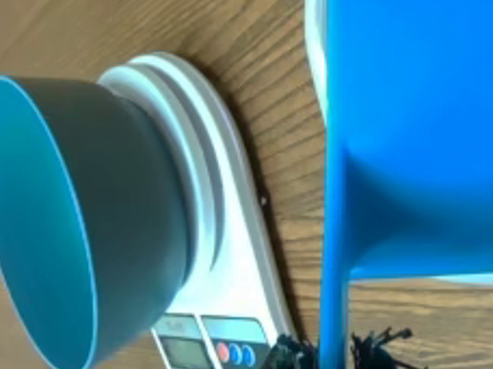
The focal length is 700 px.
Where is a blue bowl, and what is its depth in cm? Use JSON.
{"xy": [83, 203], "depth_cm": 31.5}
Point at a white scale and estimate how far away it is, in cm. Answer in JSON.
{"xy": [217, 331], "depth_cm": 41.6}
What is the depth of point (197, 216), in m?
0.371
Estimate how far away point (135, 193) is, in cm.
34.1
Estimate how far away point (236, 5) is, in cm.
37.8
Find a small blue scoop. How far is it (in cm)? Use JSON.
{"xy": [481, 20], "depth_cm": 9.7}
